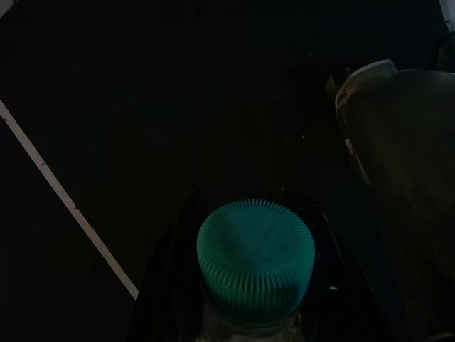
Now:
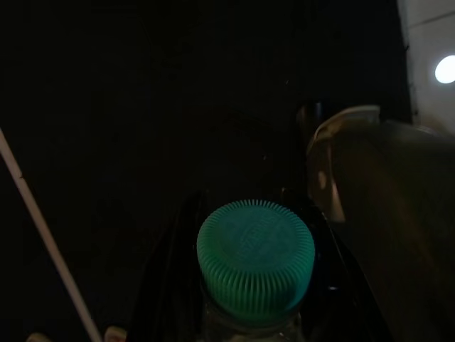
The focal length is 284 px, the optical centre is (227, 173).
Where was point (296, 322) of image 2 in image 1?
on the gripper
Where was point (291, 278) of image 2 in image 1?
on the gripper
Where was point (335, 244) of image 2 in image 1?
on the gripper
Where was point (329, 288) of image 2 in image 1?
on the gripper
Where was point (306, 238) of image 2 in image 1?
on the gripper
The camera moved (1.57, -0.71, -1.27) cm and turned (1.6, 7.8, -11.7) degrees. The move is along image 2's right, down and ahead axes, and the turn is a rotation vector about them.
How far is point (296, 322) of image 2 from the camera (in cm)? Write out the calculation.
In image 1: it moves with the camera, so can't triangulate
Depth ≈ 7.0 cm
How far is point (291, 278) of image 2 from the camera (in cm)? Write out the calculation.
In image 1: it moves with the camera, so can't triangulate
Depth ≈ 6.4 cm
